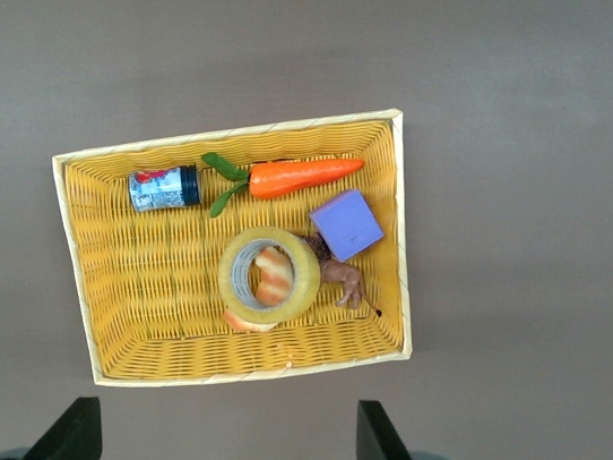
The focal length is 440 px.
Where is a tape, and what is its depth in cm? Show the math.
Position in the image: (234, 289)
Edges: (218, 275), (319, 275)
Size in the image = 319 − 218 = 101 px
Actual size ≈ 11.6 cm
Depth = focal length × actual size ÷ size in the image = 440 × 11.6 ÷ 101 = 50.5 cm
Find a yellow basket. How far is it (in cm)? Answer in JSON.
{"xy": [152, 306], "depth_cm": 57.5}
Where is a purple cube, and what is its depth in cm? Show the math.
Position in the image: (345, 223)
Edges: (332, 200), (362, 249)
Size in the image = √((362 − 332)² + (249 − 200)²) = 57 px
Actual size ≈ 6.6 cm
Depth = focal length × actual size ÷ size in the image = 440 × 6.6 ÷ 57 = 50.9 cm
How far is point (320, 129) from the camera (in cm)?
48.6
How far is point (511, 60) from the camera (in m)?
0.52
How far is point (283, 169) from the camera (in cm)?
51.7
